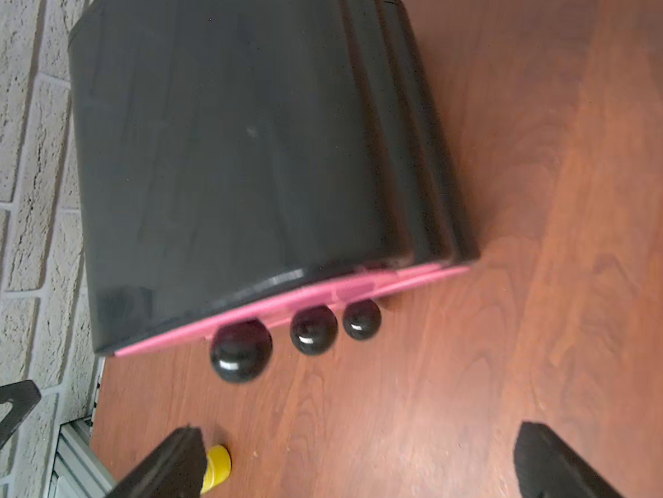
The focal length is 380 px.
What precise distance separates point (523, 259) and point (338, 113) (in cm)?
17.9

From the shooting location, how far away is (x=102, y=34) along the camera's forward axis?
21.6 cm

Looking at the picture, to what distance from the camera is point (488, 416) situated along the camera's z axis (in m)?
0.265

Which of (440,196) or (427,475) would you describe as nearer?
(440,196)

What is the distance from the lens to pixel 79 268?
592 millimetres

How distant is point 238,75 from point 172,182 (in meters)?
0.054

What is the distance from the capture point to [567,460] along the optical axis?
7.8 cm

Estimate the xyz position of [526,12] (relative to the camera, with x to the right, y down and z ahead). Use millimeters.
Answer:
(142, -160, 255)

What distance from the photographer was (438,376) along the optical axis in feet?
0.942

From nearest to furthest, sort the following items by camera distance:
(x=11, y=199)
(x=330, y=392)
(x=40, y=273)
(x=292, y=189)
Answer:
1. (x=292, y=189)
2. (x=330, y=392)
3. (x=11, y=199)
4. (x=40, y=273)

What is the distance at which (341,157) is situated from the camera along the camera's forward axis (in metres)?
0.141

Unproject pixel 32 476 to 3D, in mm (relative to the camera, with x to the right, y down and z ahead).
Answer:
(-444, 318, 625)

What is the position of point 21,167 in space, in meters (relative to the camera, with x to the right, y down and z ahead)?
(-0.381, -0.095, 0.506)

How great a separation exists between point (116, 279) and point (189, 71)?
3.94 inches

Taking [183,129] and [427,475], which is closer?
[183,129]

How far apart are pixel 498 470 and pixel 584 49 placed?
0.277 metres

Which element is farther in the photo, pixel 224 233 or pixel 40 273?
pixel 40 273

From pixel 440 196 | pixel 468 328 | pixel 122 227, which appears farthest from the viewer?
pixel 468 328

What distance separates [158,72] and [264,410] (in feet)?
1.024

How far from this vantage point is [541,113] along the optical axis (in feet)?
0.811

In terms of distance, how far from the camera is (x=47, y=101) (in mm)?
508

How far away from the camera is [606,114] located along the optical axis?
224mm

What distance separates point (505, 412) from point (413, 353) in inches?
3.03
